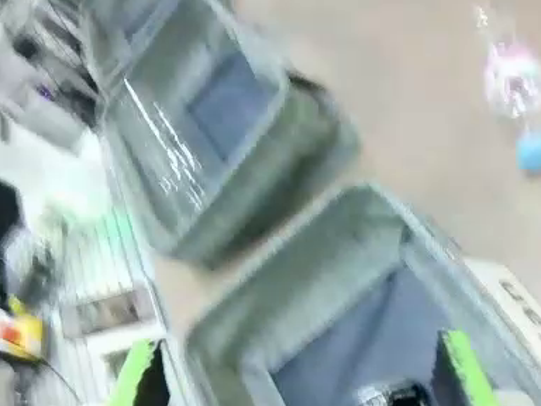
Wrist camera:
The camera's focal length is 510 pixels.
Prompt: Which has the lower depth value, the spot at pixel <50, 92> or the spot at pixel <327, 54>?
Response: The spot at pixel <327, 54>

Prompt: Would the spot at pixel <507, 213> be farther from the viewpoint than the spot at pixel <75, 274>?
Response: Nope

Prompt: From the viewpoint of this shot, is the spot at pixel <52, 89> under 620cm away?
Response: Yep

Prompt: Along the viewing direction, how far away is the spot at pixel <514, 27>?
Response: Around 43.9cm

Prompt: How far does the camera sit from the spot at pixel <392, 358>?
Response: Around 38.8cm

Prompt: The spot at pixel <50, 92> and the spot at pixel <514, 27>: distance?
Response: Around 251.5cm

